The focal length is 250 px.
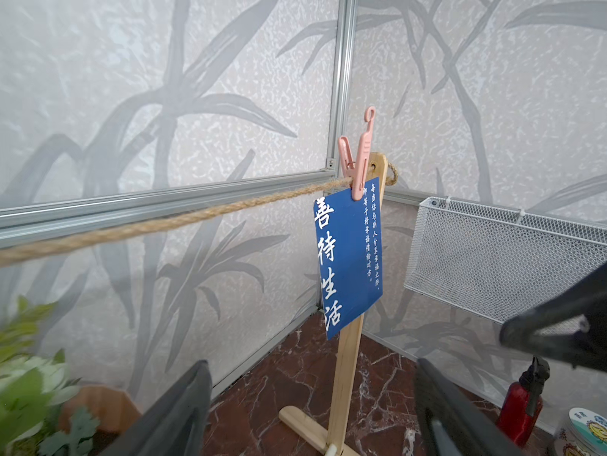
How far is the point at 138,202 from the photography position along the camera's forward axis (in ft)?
1.121

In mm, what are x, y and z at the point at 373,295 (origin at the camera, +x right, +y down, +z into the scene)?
(87, 77, 310)

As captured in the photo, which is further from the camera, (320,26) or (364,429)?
(320,26)

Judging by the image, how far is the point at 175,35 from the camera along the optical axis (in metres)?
0.353

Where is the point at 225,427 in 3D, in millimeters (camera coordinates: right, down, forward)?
(-139, 337, 467)

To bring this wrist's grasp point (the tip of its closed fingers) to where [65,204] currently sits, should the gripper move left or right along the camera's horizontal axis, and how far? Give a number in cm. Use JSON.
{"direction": "left", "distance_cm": 26.6}

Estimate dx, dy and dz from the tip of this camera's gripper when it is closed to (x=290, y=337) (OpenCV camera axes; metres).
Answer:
(-0.036, 0.220, 0.582)

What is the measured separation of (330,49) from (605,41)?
48.9 cm

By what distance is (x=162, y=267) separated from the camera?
16.45 inches

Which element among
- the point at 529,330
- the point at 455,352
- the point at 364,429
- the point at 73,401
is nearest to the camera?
the point at 529,330

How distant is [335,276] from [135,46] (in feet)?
1.168

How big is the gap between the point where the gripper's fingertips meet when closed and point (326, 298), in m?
0.162

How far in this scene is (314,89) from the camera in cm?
60.4

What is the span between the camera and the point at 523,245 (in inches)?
19.46

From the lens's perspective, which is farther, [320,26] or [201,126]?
[320,26]

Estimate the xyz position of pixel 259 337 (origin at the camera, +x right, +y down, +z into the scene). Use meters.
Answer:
(-0.111, 0.262, 0.662)

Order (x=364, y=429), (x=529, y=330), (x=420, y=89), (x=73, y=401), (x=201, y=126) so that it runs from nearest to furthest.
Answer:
(x=529, y=330)
(x=73, y=401)
(x=201, y=126)
(x=364, y=429)
(x=420, y=89)

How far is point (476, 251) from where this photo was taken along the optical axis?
1.823 feet

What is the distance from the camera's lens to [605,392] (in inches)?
18.65

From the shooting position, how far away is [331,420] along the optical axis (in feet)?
1.356

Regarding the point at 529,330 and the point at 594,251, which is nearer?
the point at 529,330

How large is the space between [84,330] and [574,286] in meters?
0.500

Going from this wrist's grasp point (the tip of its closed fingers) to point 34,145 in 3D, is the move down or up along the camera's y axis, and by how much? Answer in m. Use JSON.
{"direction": "up", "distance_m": 0.131}

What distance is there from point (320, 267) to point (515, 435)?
1.719ft

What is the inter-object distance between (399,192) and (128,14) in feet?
1.831

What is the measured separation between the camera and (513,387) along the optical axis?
44.9cm

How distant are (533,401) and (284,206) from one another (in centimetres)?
56.9
